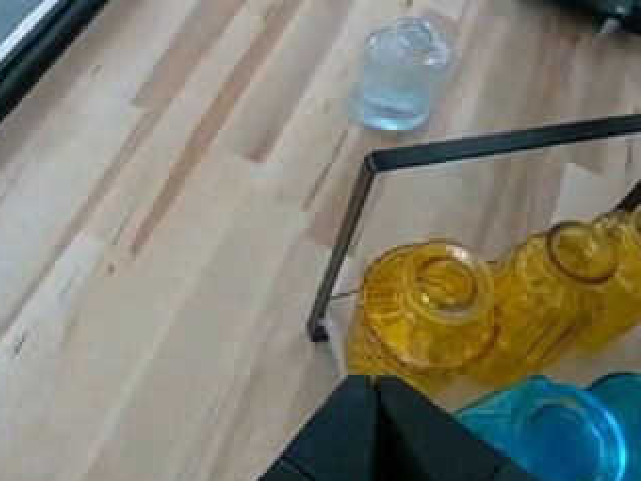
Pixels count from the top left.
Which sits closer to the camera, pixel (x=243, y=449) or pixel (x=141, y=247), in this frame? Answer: Pixel (x=243, y=449).
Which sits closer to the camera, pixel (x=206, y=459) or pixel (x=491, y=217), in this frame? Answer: Pixel (x=206, y=459).
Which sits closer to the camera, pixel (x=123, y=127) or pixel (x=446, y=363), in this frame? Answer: Pixel (x=446, y=363).
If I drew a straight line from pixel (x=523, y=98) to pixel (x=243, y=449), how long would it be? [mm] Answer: 397 millimetres.
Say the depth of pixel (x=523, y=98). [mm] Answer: 597 millimetres.
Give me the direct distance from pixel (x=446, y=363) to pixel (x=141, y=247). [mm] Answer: 238 millimetres.
